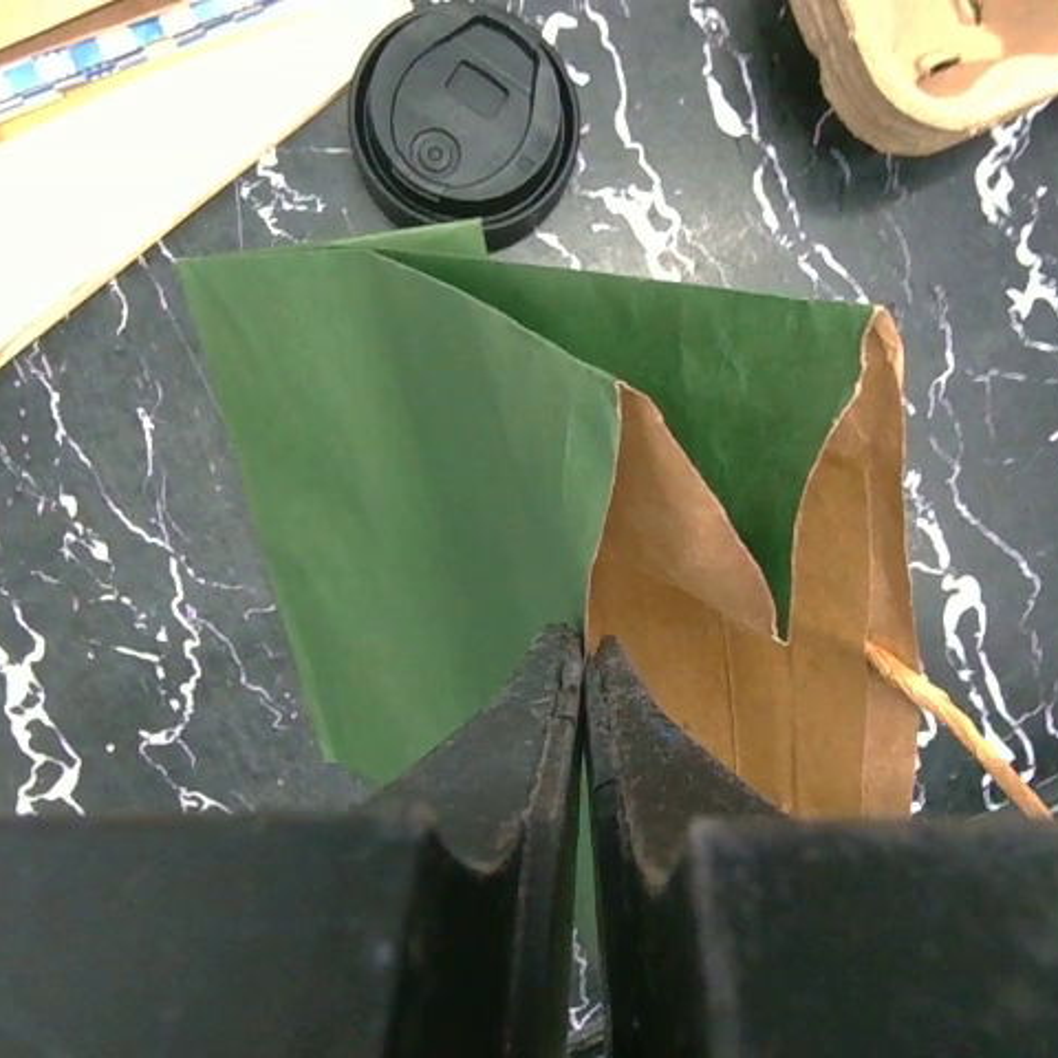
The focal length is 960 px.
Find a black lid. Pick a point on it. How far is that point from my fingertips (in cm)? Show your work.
Where the fingertips would meet: at (580, 652), depth ≈ 14.9 cm
Black lid: at (466, 111), depth ≈ 35.3 cm
Ahead = object depth - fingertip depth = 35.3 - 14.9 = 20.4 cm
Right of the fingertips ≈ -4.6 cm
Down from the fingertips ≈ -17.6 cm
Straight-line distance = √(ahead² + right² + down²) = √(20.4² + (-4.6)² + (-17.6)²) = 27.3 cm
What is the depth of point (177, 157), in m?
0.372
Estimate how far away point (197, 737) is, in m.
0.397
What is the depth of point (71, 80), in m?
0.346
